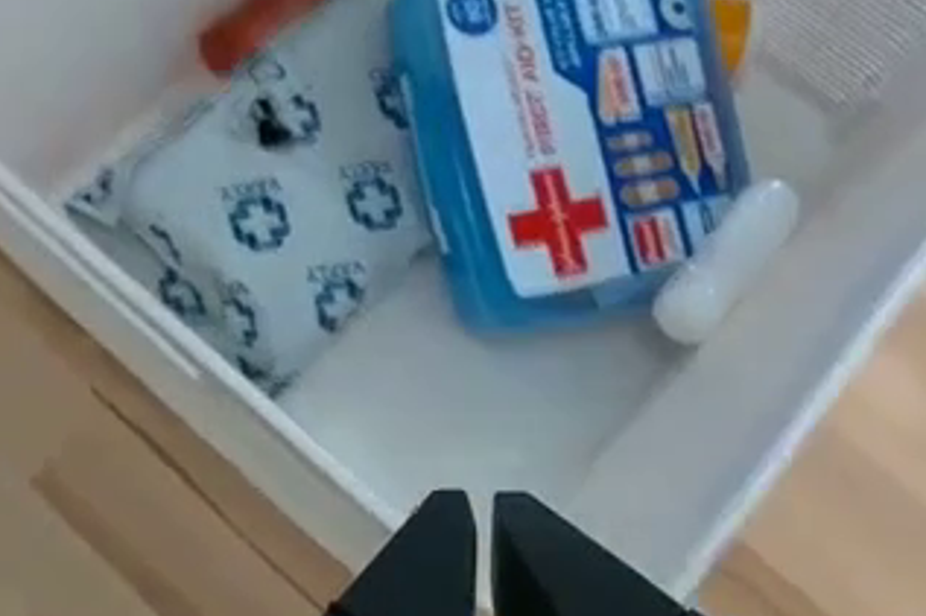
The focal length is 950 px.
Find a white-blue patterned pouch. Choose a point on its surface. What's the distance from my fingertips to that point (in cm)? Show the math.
Where the fingertips would meet: at (507, 550), depth ≈ 10.9 cm
White-blue patterned pouch: at (258, 214), depth ≈ 38.5 cm
Ahead = object depth - fingertip depth = 38.5 - 10.9 = 27.6 cm
Right of the fingertips ≈ -7.4 cm
Down from the fingertips ≈ -8.9 cm
Distance = sqrt(ahead^2 + right^2 + down^2) = sqrt(27.6^2 + (-7.4)^2 + (-8.9)^2) = 29.9 cm
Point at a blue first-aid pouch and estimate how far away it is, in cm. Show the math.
Location: (576, 135)
Edges: (419, 158), (729, 85)
Span in pixels = sqrt((729 - 419)^2 + (158 - 85)^2) = 318 px
Real span ≈ 13.8 cm
Distance from the camera = focal length * real span / span in pixels = 950 * 13.8 / 318 = 41.2 cm
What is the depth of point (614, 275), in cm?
38.9
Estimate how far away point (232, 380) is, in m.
0.187
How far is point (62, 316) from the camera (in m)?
0.416
